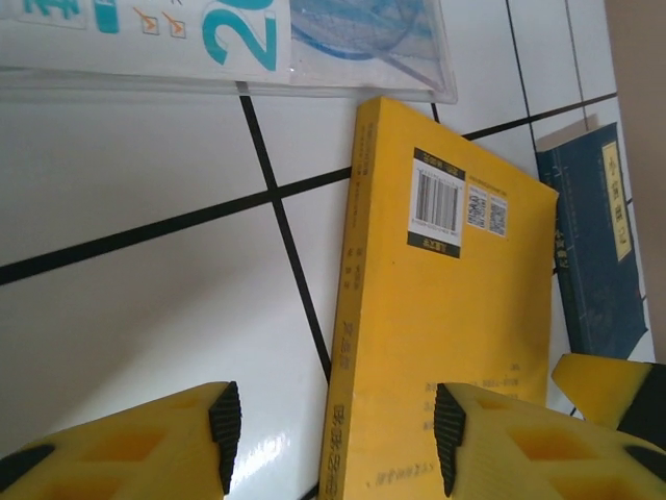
[INFO] camera depth of the spot at pixel 203,460: 7.0 cm
[INFO] Distance (the spot at pixel 285,425, the spot at pixel 203,460): 6.8 cm
[INFO] lens-to-spot at pixel 122,101 distance: 10.6 cm
[INFO] the spot at pixel 285,425 z-depth: 13.5 cm
